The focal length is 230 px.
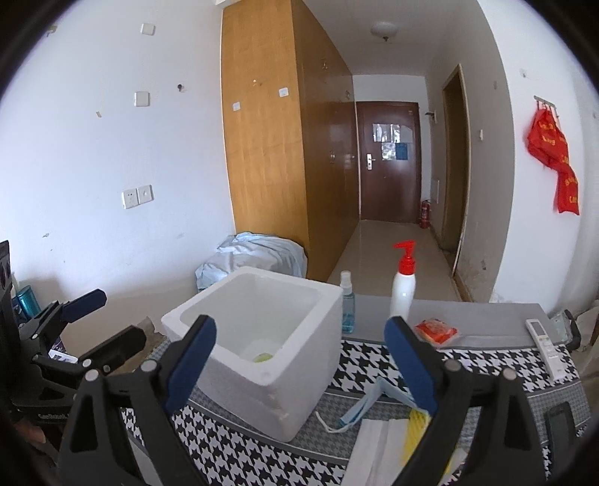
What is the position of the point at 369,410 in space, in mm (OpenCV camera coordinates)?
(102, 230, 269)

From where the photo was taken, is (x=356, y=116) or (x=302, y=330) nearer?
(x=302, y=330)

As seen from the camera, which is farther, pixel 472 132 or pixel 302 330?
pixel 472 132

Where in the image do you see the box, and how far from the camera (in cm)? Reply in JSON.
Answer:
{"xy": [262, 374], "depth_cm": 17.7}

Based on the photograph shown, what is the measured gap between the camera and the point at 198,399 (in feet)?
0.97

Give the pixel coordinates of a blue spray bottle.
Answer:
(347, 303)

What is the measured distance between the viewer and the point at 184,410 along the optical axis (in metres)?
0.27

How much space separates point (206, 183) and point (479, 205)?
6.522ft

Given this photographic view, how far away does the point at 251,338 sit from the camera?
0.37 metres

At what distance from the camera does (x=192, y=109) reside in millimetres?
1107

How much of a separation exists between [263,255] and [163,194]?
0.70 metres

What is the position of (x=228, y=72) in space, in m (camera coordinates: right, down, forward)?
(-0.510, -1.308, 1.204)

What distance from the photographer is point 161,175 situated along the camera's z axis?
102.8cm

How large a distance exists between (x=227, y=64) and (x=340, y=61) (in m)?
1.74

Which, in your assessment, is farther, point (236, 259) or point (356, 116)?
point (356, 116)

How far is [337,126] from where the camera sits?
6.736 feet

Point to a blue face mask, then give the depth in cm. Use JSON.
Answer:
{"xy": [359, 409], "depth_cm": 25.0}

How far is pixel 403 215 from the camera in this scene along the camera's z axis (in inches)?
139.19

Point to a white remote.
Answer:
(545, 344)

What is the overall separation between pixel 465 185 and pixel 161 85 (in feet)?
8.42

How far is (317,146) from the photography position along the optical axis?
5.042ft

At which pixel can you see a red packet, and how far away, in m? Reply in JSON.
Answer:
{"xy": [436, 331], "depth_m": 0.369}

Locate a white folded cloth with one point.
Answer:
(374, 445)
